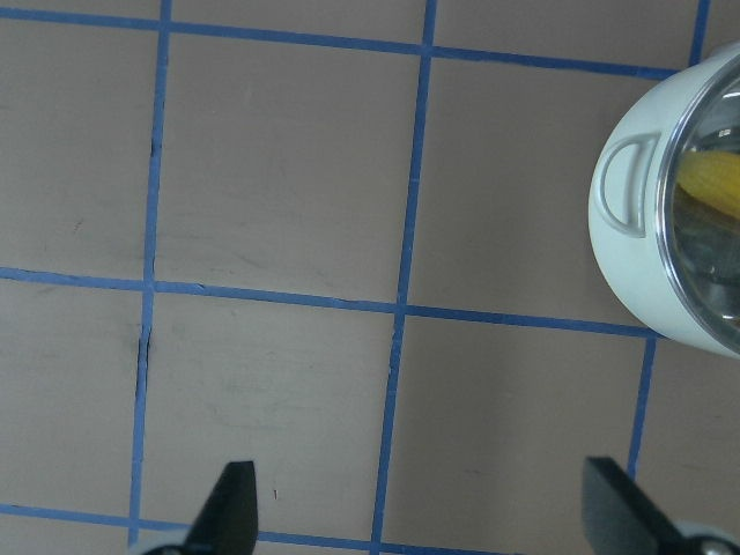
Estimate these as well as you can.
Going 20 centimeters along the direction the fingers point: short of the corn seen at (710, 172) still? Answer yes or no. Yes.
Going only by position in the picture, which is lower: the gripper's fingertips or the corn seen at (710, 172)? In the picture, the gripper's fingertips appear lower than the corn seen at (710, 172).
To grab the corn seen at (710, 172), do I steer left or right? Should be right.
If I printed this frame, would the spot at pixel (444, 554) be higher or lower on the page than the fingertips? The spot at pixel (444, 554) is lower in the frame.
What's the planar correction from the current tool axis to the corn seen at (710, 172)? The gripper should go 24.6 centimeters right and 11.2 centimeters up.
